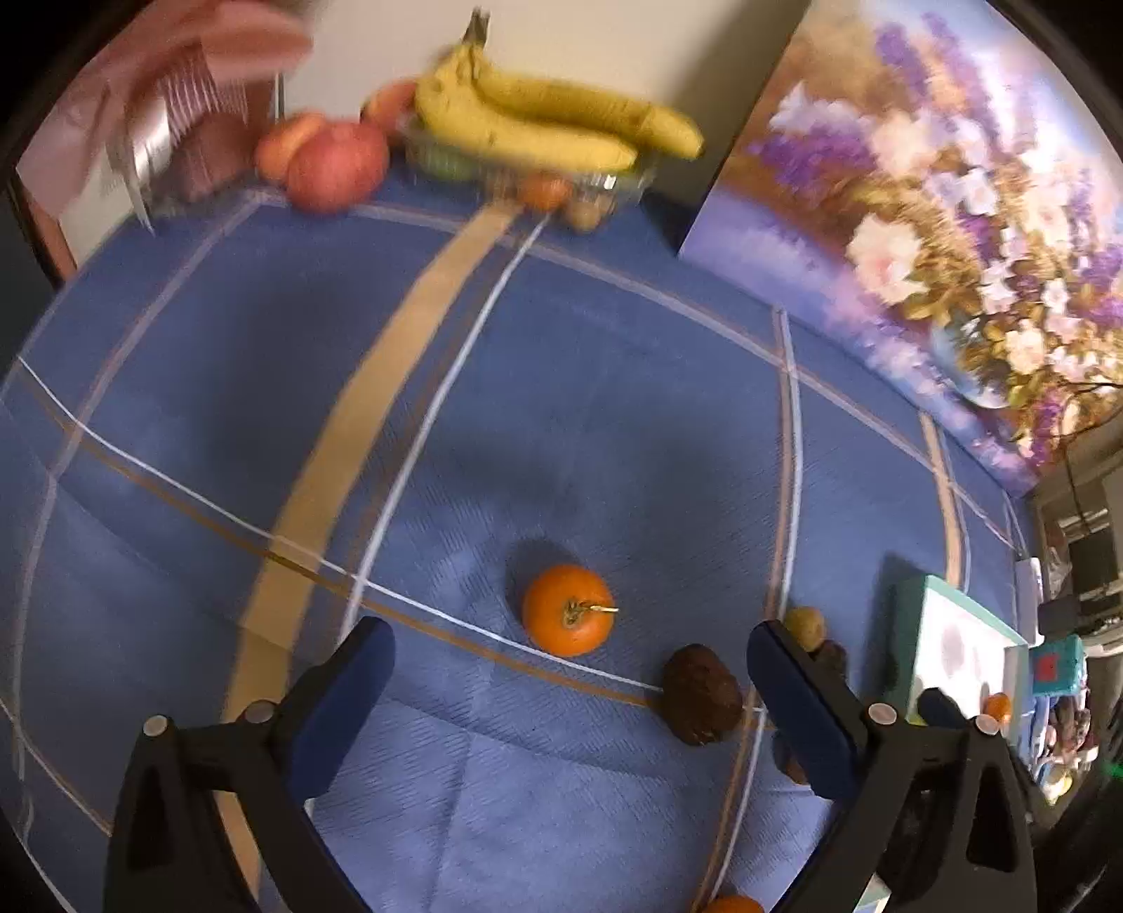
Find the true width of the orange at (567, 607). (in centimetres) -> approx. 3.4 centimeters
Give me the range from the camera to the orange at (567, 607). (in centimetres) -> approx. 15.2 centimeters
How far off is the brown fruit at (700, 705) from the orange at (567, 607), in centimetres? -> approx. 6.9 centimeters
